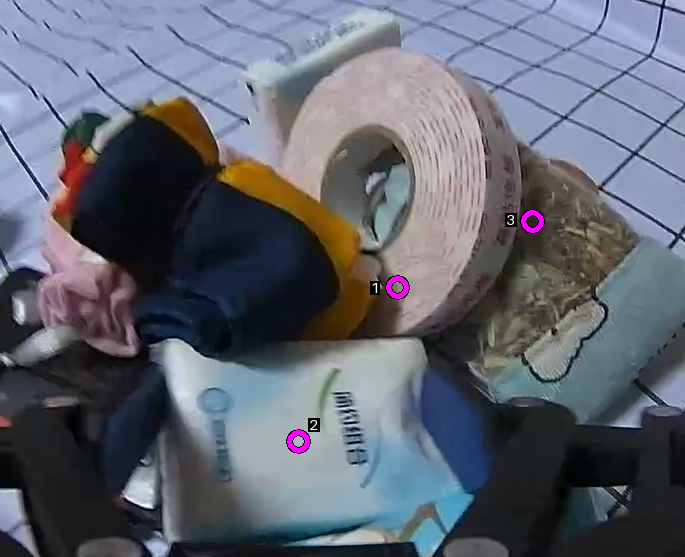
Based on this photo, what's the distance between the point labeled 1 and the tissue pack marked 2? 5.6 centimeters.
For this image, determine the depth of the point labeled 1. 17.6 centimeters.
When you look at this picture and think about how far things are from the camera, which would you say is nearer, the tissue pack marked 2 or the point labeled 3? The tissue pack marked 2.
